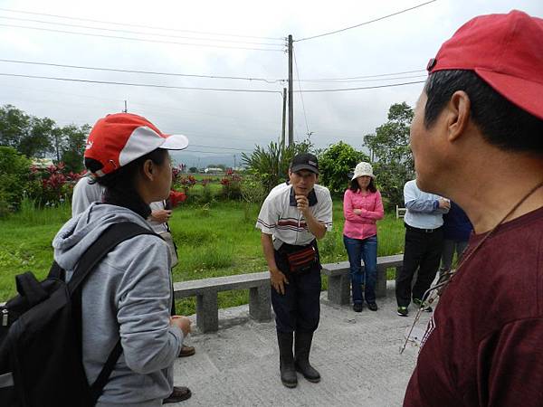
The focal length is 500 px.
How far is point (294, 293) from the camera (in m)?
3.530
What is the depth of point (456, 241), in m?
4.726
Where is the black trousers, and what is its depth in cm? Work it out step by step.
Pixel: (297, 299)
Opposite edges: (285, 257), (297, 331)
Size in the image = √((297 - 285)² + (331 - 257)²) = 75 px
Actual size ≈ 53.0 cm
Depth = focal length × actual size / size in the image = 500 × 53.0 / 75 = 353.3 cm
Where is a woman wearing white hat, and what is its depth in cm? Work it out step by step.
Pixel: (361, 234)
Opposite edges: (361, 310), (363, 162)
Size in the image = √((363 - 361)² + (310 - 162)²) = 148 px
Actual size ≈ 141.6 cm
Depth = focal length × actual size / size in the image = 500 × 141.6 / 148 = 478.4 cm
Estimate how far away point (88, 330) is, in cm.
195.2
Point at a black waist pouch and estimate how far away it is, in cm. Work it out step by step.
Pixel: (300, 257)
Opposite edges: (280, 252), (318, 259)
Size in the image = √((318 - 280)² + (259 - 252)²) = 39 px
Actual size ≈ 26.9 cm
Depth = focal length × actual size / size in the image = 500 × 26.9 / 39 = 344.9 cm
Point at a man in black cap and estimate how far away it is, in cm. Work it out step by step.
Pixel: (296, 261)
Opposite edges: (294, 386), (298, 155)
Size in the image = √((298 - 294)² + (386 - 155)²) = 231 px
Actual size ≈ 163.0 cm
Depth = focal length × actual size / size in the image = 500 × 163.0 / 231 = 352.8 cm
